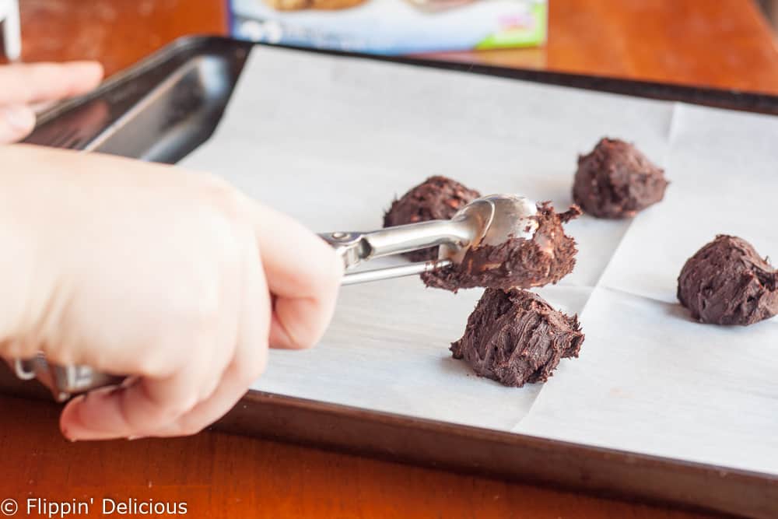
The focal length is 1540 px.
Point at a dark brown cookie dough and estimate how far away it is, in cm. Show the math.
Pixel: (515, 259)
Opposite edges: (428, 285), (572, 239)
Apparent size = √((572 - 428)² + (285 - 239)²) = 151 px
True size ≈ 5.1 cm
Depth = focal length · true size / apparent size = 1540 · 5.1 / 151 = 52.0 cm
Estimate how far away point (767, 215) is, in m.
0.65
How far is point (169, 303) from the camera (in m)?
0.39
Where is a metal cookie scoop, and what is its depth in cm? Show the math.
Pixel: (352, 253)
Opposite edges: (22, 377), (531, 202)
Apparent size = √((531 - 22)² + (377 - 202)²) = 538 px
True size ≈ 16.7 cm
Depth = focal length · true size / apparent size = 1540 · 16.7 / 538 = 47.8 cm
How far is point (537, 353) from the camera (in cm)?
52.6
